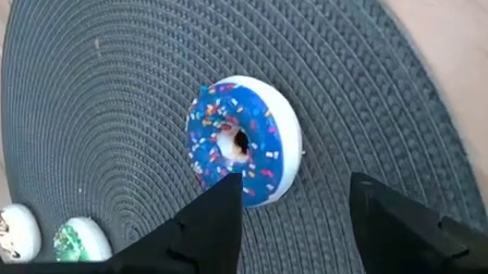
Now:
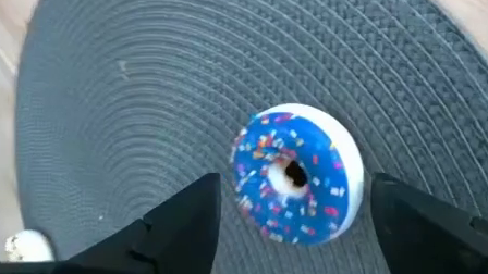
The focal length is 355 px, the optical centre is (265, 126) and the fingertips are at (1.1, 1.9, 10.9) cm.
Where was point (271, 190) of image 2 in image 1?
[220, 156]
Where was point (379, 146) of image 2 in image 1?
[317, 115]
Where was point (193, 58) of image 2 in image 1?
[158, 35]
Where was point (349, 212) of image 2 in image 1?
[285, 175]
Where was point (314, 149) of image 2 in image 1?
[252, 115]
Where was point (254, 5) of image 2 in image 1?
out of view
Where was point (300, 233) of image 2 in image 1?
[243, 195]
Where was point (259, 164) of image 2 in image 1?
[209, 132]
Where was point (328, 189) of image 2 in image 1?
[263, 152]
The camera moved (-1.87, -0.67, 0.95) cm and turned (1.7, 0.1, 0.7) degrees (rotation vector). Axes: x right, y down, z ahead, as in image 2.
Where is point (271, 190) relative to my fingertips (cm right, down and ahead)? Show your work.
In image 1: (220, 156)
Lens distortion: small
With the camera's turn undone = (220, 156) rotated by (-1.7, -0.1, -0.7) degrees = (220, 167)
Parallax in x = 220 - 271 = -51 px
Pixels from centre = 220 - 265 = -45 px
Depth = (focal length * move right - pixels from centre * move ahead) / parallax = (355 * (-1.87) - (-45) * 0.95) / (-51) = (-663.85 - (-42.75)) / (-51) = -621.1 / (-51) = 12.2 cm
Right of the camera = (x - centre x) * depth / focal length = (271 - 265) * 12.2 / 355 = 0.2 cm
Down from the camera = (y - centre y) * depth / focal length = (190 - 126) * 12.2 / 355 = 2.2 cm
From the fingertips = (right, down, depth) - fingertips = (0.2, 2.2, 12.2) - (1.1, 1.9, 10.9) = (-0.9, 0.3, 1.3) cm
Between the fingers? maybe
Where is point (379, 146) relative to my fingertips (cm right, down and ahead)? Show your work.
In image 1: (317, 115)
Lens distortion: small
With the camera's turn undone = (317, 115) rotated by (-1.7, -0.1, -0.7) degrees = (316, 125)
Parallax in x = 316 - 379 = -63 px
Pixels from centre = 316 - 265 = 51 px
Depth = (focal length * move right - pixels from centre * move ahead) / parallax = (355 * (-1.87) - 51 * 0.95) / (-63) = (-663.85 - 48.45) / (-63) = -712.3 / (-63) = 11.3 cm
Right of the camera = (x - centre x) * depth / focal length = (379 - 265) * 11.3 / 355 = 3.6 cm
Down from the camera = (y - centre y) * depth / focal length = (146 - 126) * 11.3 / 355 = 0.6 cm
From the fingertips = (right, down, depth) - fingertips = (3.6, 0.6, 11.3) - (1.1, 1.9, 10.9) = (2.5, -1.3, 0.4) cm
Between the fingers? maybe
